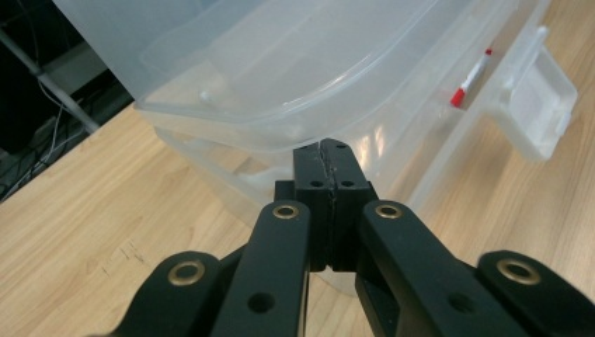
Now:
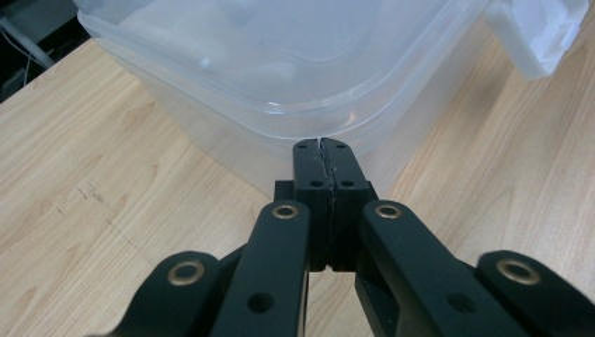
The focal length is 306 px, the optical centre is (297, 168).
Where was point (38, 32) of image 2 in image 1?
[72, 85]
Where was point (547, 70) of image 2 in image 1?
[545, 154]
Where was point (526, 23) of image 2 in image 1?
[523, 113]
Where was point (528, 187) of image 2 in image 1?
[540, 255]
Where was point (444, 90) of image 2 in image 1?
[454, 159]
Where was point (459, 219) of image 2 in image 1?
hidden
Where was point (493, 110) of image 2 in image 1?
[501, 178]
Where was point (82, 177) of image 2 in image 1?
[124, 238]
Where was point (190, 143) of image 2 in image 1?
[223, 207]
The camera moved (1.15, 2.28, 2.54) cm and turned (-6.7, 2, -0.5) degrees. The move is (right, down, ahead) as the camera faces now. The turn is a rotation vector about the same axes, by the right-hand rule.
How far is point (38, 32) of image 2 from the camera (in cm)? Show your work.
Match in image 1: (72, 85)
Lens distortion: small
Without the rotation = (72, 85) rotated by (6.7, -2, 0.5) degrees = (46, 40)
Shift in x = 46 − 38 = 8 px, too small to triangulate
Depth ≈ 127.0 cm
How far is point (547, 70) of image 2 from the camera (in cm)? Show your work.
Match in image 1: (545, 154)
Lens distortion: small
Without the rotation = (545, 154) rotated by (6.7, -2, 0.5) degrees = (531, 121)
Shift in y = 121 − 70 = 51 px
Pixels from centre = 121 − 168 = -47 px
Depth = (focal length × move down − pixels from centre × move ahead) ÷ shift = (306 × 2.28 − (-47) × 2.54) ÷ 51 = (697.68 − (-119.38)) ÷ 51 = 817.06 ÷ 51 = 16.0 cm
